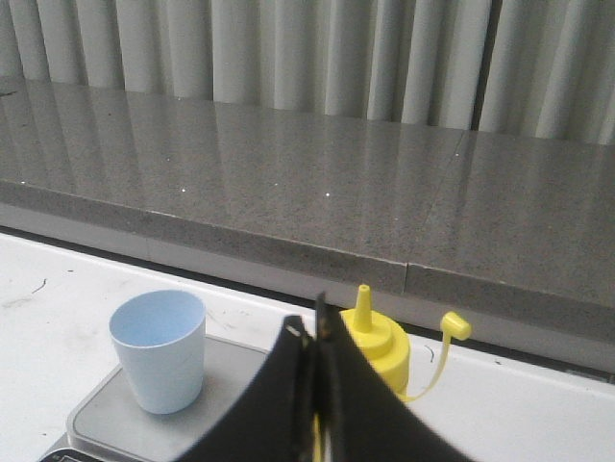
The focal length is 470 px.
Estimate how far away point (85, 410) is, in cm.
40.5
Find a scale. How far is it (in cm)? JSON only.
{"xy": [110, 428], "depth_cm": 38.7}
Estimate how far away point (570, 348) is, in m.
0.505
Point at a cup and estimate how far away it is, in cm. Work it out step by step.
Position in the image: (157, 329)
Endpoints: (157, 291), (157, 413)
Size in pixels = 413 - 291 = 122 px
Real size: about 9.9 cm
Depth = focal length * real size / size in pixels = 470 * 9.9 / 122 = 38.1 cm
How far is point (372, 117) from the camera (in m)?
1.132
